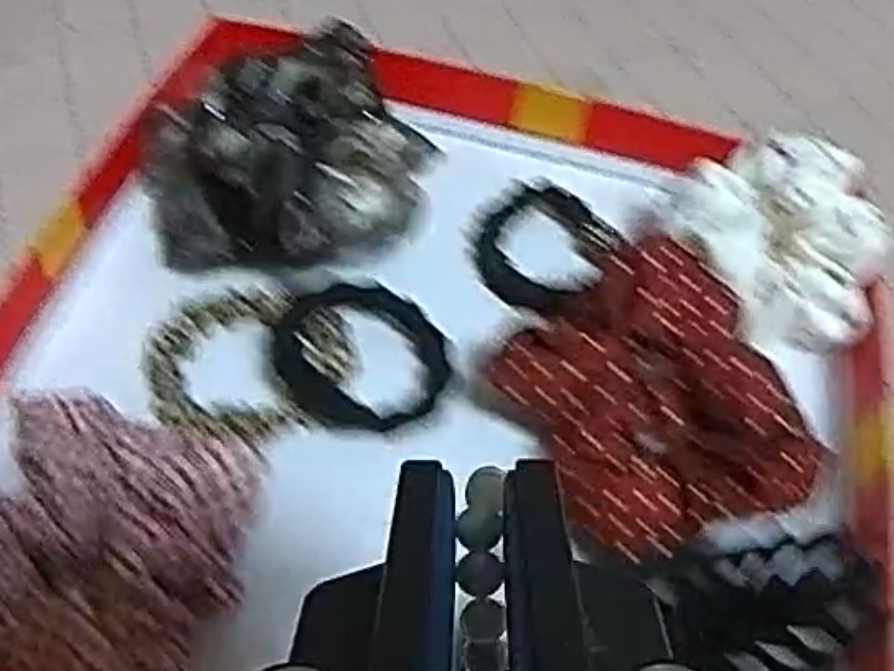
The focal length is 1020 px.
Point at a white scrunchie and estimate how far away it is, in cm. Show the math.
Position in the image: (777, 216)
Endpoints: (742, 149), (836, 348)
Apparent size = √((836 − 742)² + (348 − 149)²) = 220 px
Real size ≈ 7.7 cm
Depth = focal length × real size ÷ apparent size = 1020 × 7.7 ÷ 220 = 35.7 cm
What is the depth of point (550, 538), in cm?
10.0
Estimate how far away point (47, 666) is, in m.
0.210
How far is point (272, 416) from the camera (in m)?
0.290
